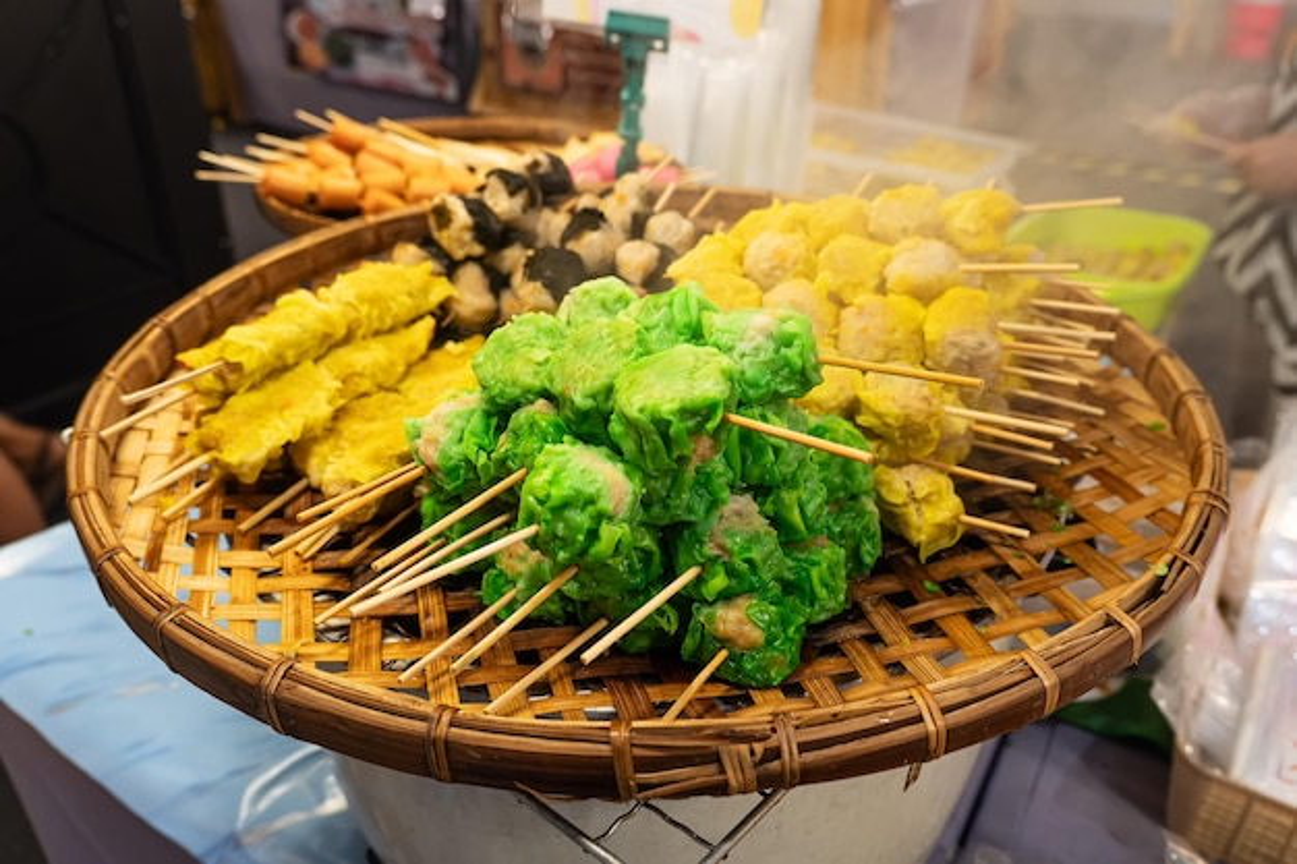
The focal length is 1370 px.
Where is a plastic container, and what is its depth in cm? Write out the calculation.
Pixel: (902, 152)
Opposite edges: (809, 150), (1024, 152)
Size in the image = √((1024 − 809)² + (152 − 150)²) = 215 px
Real size ≈ 20.5 cm
Depth = focal length × real size ÷ size in the image = 1370 × 20.5 ÷ 215 = 130.6 cm
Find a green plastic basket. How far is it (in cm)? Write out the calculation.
Pixel: (1123, 253)
Opposite edges: (1016, 224), (1192, 272)
Size in the image = √((1192 − 1016)² + (272 − 224)²) = 182 px
Real size ≈ 17.1 cm
Depth = focal length × real size ÷ size in the image = 1370 × 17.1 ÷ 182 = 128.7 cm
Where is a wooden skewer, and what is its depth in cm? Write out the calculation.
Pixel: (448, 568)
Opposite edges: (353, 612), (539, 527)
Size in the image = √((539 − 353)² + (612 − 527)²) = 205 px
Real size ≈ 8.5 cm
Depth = focal length × real size ÷ size in the image = 1370 × 8.5 ÷ 205 = 56.8 cm
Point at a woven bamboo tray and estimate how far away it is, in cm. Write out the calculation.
Pixel: (608, 709)
Opposite edges: (102, 585), (1179, 601)
Size in the image = √((1179 − 102)² + (601 − 585)²) = 1077 px
Real size ≈ 48.6 cm
Depth = focal length × real size ÷ size in the image = 1370 × 48.6 ÷ 1077 = 61.8 cm
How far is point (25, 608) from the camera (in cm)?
84.7
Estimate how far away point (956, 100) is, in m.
1.524
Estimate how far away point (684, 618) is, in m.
0.621
